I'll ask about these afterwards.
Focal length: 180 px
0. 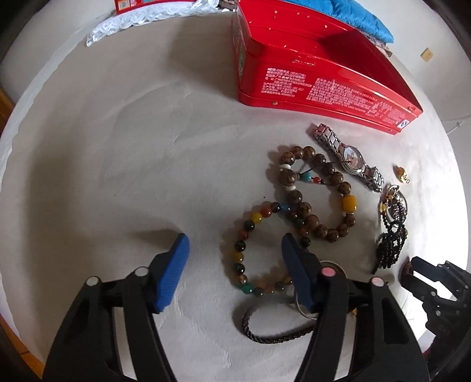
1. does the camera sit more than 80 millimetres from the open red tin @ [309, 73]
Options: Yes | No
Yes
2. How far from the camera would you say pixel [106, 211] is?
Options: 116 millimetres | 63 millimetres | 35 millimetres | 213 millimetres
116 millimetres
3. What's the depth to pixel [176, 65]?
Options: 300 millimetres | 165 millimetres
165 millimetres
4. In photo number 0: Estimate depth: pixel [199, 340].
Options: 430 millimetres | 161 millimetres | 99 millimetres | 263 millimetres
99 millimetres
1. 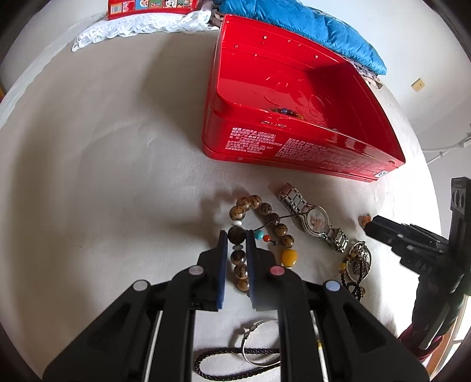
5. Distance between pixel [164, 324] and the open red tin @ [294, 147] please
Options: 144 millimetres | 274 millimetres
144 millimetres
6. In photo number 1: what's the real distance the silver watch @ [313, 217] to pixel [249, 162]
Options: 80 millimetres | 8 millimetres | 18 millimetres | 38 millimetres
80 millimetres
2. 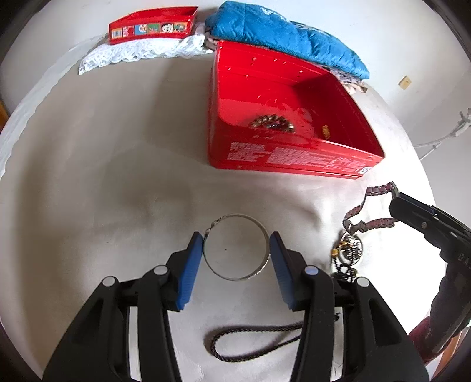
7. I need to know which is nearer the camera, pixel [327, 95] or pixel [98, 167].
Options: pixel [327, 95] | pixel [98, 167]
pixel [98, 167]
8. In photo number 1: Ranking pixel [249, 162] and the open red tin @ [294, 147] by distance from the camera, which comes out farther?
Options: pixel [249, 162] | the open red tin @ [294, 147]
pixel [249, 162]
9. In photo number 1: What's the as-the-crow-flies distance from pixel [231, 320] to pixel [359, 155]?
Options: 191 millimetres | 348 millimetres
191 millimetres
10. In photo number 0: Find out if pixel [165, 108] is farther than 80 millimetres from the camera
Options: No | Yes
Yes
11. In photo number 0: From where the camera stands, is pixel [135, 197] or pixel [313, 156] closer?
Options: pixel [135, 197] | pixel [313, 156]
pixel [135, 197]
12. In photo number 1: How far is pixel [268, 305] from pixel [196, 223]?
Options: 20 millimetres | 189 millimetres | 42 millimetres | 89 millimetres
89 millimetres
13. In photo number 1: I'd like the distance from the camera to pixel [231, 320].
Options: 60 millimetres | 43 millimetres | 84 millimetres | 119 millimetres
119 millimetres
